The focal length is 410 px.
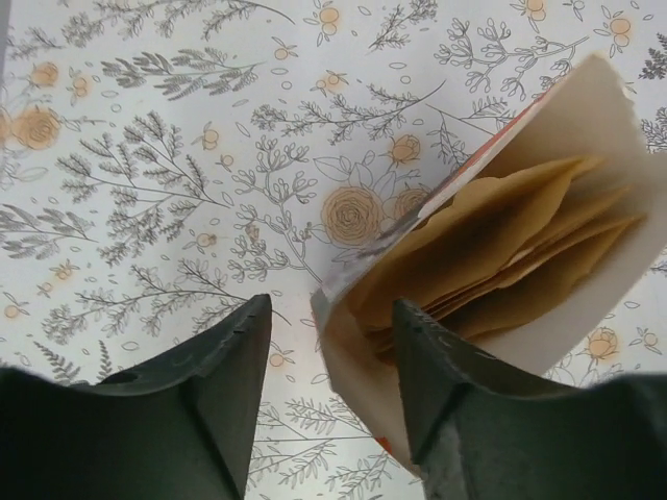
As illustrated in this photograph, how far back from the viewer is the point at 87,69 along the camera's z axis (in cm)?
27.7

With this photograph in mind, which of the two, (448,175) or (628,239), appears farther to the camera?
(448,175)

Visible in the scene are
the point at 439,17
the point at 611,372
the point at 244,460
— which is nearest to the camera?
the point at 244,460

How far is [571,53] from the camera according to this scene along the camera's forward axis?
0.267m

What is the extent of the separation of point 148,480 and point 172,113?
262 millimetres

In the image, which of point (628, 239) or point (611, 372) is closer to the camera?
point (628, 239)

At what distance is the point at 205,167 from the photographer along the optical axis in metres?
0.267

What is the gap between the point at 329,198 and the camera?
0.263 meters

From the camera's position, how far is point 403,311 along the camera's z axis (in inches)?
5.01

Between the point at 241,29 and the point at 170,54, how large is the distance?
51 millimetres

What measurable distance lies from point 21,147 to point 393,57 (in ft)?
0.850

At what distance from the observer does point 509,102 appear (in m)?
0.265

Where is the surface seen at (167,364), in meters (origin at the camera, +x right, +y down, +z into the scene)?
(-0.035, 0.023, 0.083)

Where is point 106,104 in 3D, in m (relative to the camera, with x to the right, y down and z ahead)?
(-0.155, -0.102, 0.274)

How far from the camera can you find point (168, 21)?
278 mm

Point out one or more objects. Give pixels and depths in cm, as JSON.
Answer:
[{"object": "box", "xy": [610, 120], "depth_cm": 13.7}]

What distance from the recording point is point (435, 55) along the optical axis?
10.63 inches

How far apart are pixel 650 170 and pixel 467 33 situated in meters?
0.178
